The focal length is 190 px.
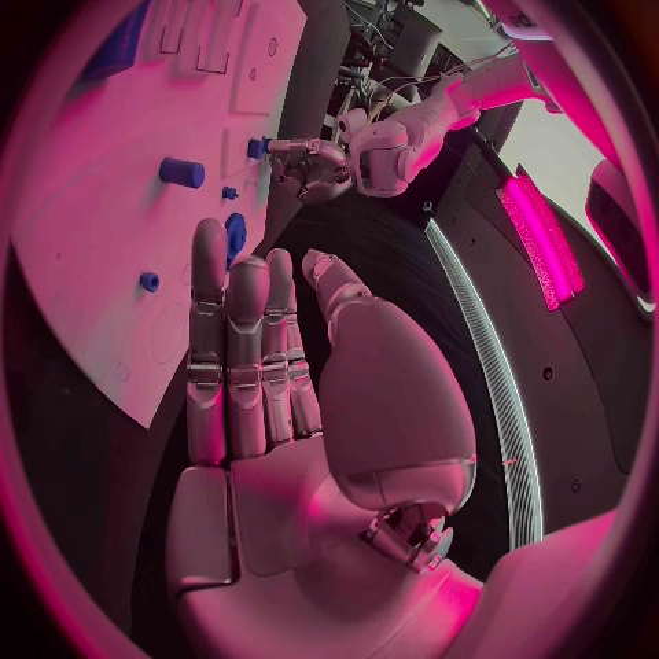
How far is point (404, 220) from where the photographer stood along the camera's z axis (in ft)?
9.11

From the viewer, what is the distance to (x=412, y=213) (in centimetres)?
269.2

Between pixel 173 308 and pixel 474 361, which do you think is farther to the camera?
pixel 474 361

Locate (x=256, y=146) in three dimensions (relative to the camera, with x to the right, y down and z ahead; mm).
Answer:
(-94, -200, 197)

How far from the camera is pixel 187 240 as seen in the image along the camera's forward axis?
0.17 metres

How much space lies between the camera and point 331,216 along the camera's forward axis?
6.167 feet

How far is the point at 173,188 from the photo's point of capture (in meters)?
0.12

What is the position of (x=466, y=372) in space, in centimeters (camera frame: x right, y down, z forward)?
(118.3, 29.6, 126.7)

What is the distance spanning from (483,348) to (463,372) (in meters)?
0.47

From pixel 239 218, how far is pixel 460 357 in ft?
5.70

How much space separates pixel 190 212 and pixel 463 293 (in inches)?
101.58

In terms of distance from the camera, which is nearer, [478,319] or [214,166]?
[214,166]

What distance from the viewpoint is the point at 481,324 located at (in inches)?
60.48

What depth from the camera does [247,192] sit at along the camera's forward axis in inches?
10.46

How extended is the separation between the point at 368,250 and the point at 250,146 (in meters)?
1.68

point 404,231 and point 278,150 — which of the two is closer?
point 278,150

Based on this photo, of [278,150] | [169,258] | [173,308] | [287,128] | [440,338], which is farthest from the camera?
[440,338]

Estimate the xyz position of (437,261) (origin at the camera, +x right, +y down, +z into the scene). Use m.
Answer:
(1.652, -0.790, 2.359)

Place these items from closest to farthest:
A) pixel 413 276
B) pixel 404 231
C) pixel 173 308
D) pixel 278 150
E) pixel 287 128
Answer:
pixel 173 308 → pixel 278 150 → pixel 287 128 → pixel 413 276 → pixel 404 231

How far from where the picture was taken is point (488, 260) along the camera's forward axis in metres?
1.51

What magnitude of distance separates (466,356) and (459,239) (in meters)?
1.47

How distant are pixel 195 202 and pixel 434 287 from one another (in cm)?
218.9

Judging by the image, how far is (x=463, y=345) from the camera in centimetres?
145.8
